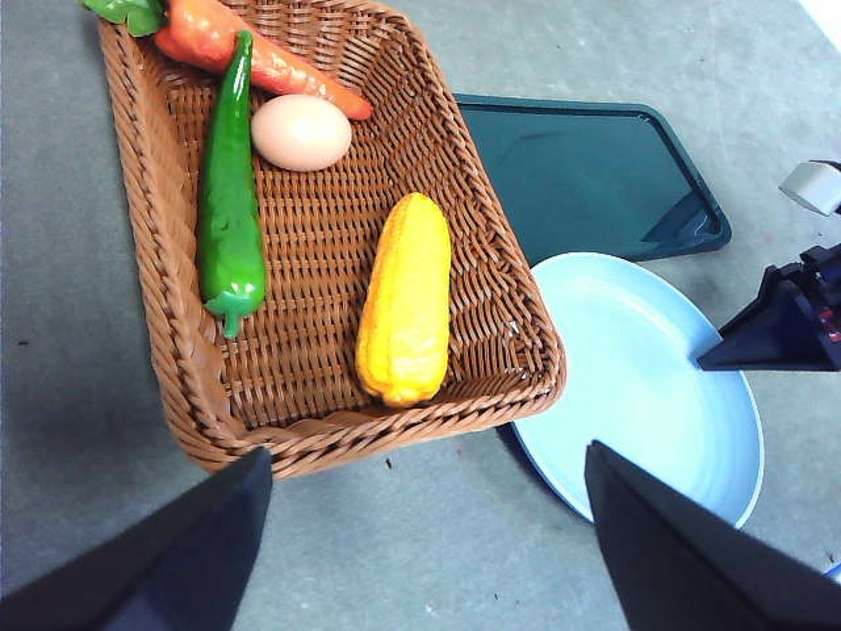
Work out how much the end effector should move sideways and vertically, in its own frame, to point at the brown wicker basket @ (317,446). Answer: 0.047 m to the left / 0.064 m down
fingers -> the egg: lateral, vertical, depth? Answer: 0.076 m to the left / 0.050 m up / 0.261 m forward
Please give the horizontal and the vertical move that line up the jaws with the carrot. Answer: 0.089 m to the left / 0.083 m up
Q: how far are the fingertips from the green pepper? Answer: 0.241 m
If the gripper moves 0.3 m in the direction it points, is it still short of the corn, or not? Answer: No
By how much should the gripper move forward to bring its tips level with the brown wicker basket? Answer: 0.105 m
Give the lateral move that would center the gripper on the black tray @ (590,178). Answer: 0.137 m to the right
